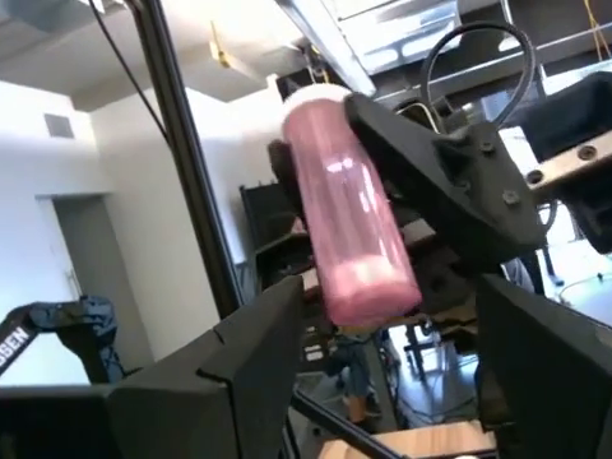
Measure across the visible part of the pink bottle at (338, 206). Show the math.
Real size ≈ 2.2 cm
Edge pixels: (306, 217), (383, 192)
Size in pixels = √((383 − 306)² + (217 − 192)²) = 81 px
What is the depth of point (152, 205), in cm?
376.7
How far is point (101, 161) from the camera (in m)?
3.82
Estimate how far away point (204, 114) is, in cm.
380.3
